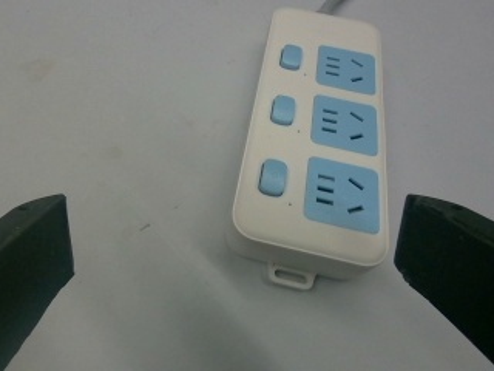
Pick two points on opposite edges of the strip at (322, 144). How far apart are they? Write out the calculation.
Physical size ≈ 7.3 cm
Endpoints: (244, 148), (384, 142)
Size in the image = √((384 - 244)² + (148 - 142)²) = 140 px
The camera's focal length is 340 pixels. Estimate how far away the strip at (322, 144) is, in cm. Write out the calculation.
Distance from the camera = focal length · physical size / size in the image = 340 · 7.3 / 140 = 17.7 cm
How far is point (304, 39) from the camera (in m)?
0.207
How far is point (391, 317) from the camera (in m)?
0.160
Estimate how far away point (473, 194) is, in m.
0.195
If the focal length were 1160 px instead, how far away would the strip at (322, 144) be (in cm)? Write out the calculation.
Distance from the camera = focal length · physical size / size in the image = 1160 · 7.3 / 140 = 60.5 cm
